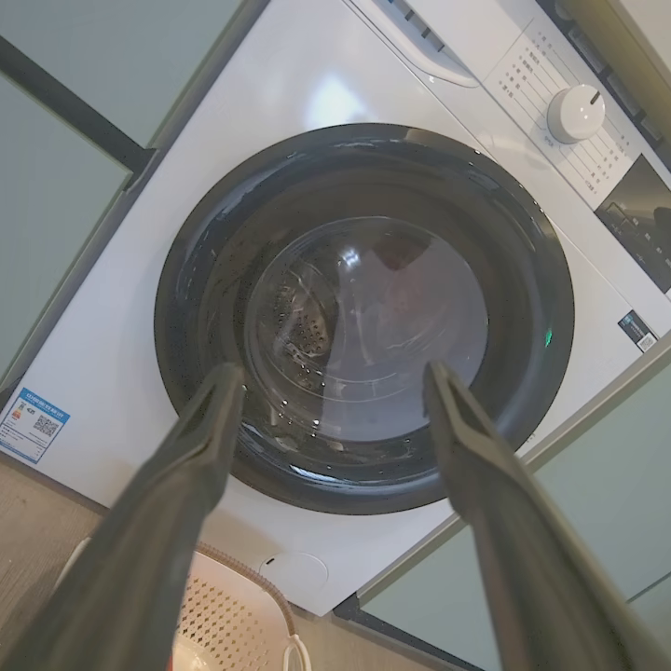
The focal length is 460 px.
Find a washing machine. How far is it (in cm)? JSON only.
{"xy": [412, 206], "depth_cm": 50.0}
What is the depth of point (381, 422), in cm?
61.9
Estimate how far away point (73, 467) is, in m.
0.642
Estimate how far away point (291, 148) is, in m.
0.447
